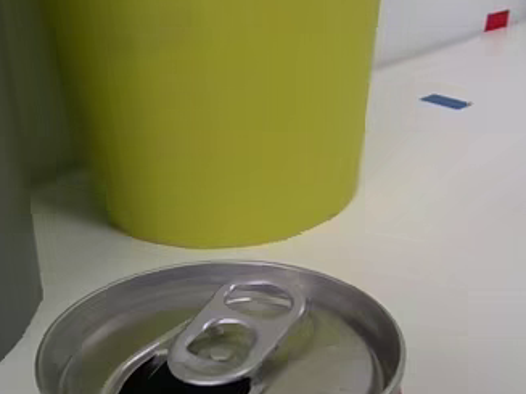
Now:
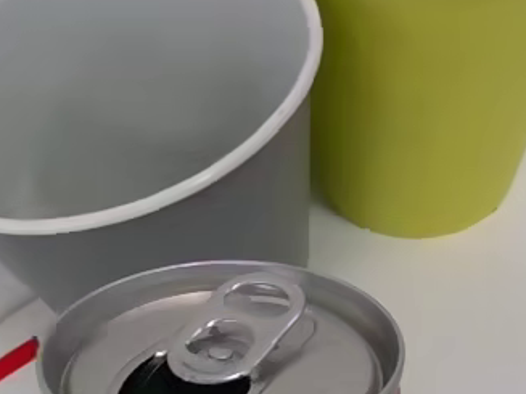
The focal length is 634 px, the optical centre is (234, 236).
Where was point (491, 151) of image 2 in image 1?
[301, 74]
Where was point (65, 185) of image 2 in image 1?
out of view
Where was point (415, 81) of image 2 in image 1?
out of view
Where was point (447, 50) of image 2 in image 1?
out of view
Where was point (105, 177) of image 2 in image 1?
out of view
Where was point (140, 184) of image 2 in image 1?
out of view
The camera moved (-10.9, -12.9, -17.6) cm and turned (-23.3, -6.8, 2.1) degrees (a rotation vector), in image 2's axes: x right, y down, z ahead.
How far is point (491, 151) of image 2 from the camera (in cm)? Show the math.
Same point in image 1: (301, 74)
Lens distortion: small
Corrected for the turn = (301, 74) rotated by (23.3, 6.8, -2.1) degrees = (391, -266)
Parallax in y = -266 - 151 = -417 px
Pixels from centre = -266 - 236 = -502 px
Depth = (focal length · move down - pixels from centre · move ahead) / parallax = (634 · (-12.9) - (-502) · (-17.6)) / (-417) = (-8178.6 - 8835.2) / (-417) = -17013.8 / (-417) = 40.8 cm
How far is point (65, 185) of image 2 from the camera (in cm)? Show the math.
Same point in image 1: out of view, so can't triangulate
Depth by eye ≈ 41.1 cm
